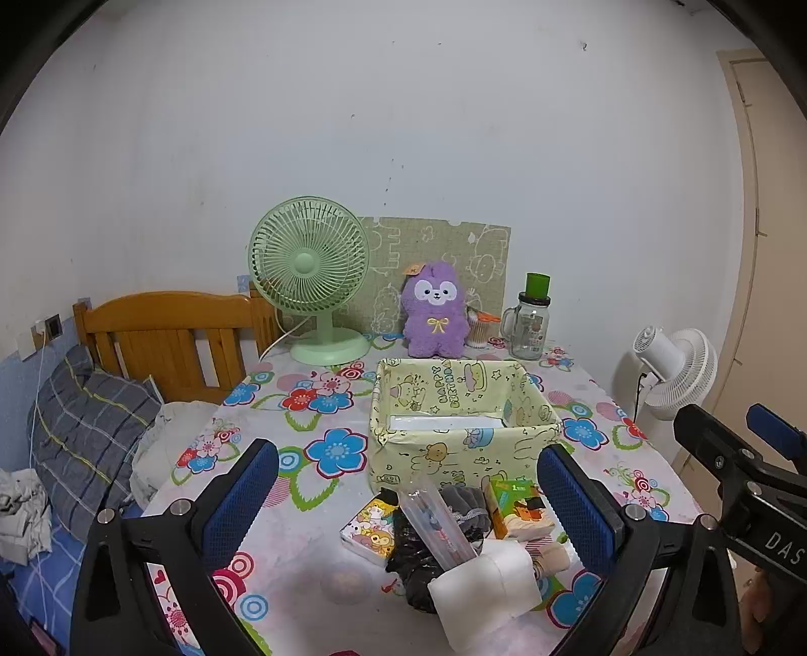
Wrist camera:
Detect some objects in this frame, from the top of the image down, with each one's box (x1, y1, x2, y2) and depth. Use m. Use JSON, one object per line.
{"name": "green fan", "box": [248, 197, 370, 366], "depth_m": 0.468}
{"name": "purple plush toy", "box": [401, 261, 470, 358], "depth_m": 0.637}
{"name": "wooden headboard", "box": [73, 285, 279, 404], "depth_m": 0.713}
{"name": "cartoon tissue pack", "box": [368, 359, 571, 492], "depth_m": 0.423}
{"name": "clear plastic tube", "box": [398, 475, 476, 571], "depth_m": 0.219}
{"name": "black plastic bag", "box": [386, 485, 490, 614], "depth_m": 0.214}
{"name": "white tissue roll", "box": [428, 540, 541, 651], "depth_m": 0.178}

